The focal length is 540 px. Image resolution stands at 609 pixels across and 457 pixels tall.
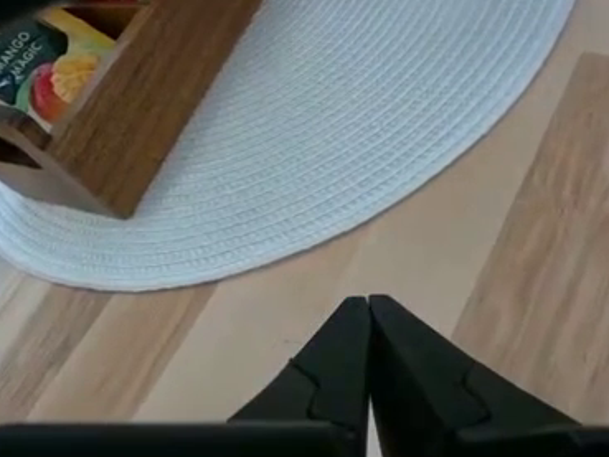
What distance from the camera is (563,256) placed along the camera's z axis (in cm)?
17.0

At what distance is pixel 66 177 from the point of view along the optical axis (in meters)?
0.232

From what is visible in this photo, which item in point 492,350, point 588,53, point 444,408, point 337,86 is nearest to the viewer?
point 444,408

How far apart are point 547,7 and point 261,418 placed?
0.750 ft

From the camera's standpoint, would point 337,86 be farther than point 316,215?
Yes

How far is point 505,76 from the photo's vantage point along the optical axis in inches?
8.43

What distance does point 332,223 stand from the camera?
20.8 cm

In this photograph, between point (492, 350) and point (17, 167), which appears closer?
point (492, 350)

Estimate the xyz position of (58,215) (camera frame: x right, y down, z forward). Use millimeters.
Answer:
(-122, -7, 269)

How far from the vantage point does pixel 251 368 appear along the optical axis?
18.9cm

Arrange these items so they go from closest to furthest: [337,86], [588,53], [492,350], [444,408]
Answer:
[444,408]
[492,350]
[588,53]
[337,86]

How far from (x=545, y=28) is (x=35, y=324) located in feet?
0.830

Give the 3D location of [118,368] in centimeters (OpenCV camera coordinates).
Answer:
(-7.2, 5.5, 21.0)

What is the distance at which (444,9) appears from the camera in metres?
0.247

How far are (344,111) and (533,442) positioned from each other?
0.683 ft

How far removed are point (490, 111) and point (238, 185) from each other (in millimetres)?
110

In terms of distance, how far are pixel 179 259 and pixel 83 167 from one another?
0.187 feet

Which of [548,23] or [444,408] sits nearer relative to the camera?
[444,408]

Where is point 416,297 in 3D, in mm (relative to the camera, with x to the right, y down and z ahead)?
(38, 24, 181)

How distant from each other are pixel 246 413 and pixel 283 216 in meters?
0.159

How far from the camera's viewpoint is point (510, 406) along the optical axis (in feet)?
0.203

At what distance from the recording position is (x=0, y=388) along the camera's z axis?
0.739 feet

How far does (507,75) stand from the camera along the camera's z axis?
0.214 metres
